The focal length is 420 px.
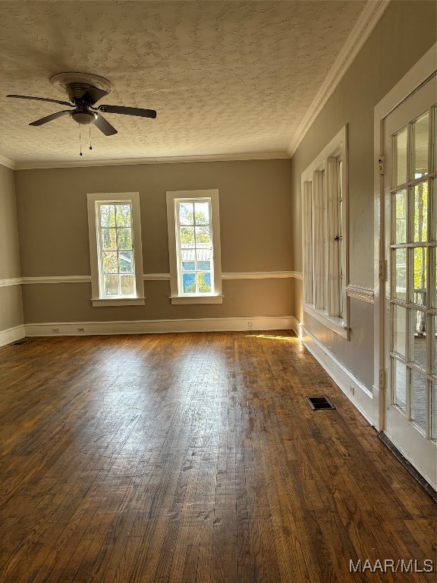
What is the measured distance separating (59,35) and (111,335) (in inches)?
192

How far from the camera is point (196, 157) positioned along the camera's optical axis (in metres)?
6.86

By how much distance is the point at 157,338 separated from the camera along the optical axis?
6707 mm

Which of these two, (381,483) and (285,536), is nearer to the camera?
(285,536)

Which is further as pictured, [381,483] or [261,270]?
[261,270]

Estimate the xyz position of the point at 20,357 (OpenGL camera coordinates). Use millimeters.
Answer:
(-2673, -884, -5602)

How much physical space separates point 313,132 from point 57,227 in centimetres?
450

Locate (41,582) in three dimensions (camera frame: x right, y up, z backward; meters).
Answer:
(-0.68, -1.11, -1.58)

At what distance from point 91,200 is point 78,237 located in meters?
0.67

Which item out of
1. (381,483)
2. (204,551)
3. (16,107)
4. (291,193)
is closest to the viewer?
(204,551)

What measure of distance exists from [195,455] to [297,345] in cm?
335

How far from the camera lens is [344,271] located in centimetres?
361

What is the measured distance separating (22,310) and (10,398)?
12.0ft

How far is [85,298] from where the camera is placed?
7148mm

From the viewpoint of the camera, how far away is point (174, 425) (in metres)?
3.09

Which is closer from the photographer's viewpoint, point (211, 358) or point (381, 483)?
point (381, 483)

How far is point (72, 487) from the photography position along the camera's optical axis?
7.41 feet

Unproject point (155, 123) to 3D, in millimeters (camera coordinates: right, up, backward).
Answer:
(-772, 2048, -5066)

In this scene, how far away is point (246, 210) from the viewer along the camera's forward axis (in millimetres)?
6930

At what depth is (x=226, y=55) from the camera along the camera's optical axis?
3359 mm

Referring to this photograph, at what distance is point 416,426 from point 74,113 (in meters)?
3.66

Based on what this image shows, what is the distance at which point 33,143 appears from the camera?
5801mm

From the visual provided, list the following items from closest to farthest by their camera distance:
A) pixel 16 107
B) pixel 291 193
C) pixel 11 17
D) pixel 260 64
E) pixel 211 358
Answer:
1. pixel 11 17
2. pixel 260 64
3. pixel 16 107
4. pixel 211 358
5. pixel 291 193
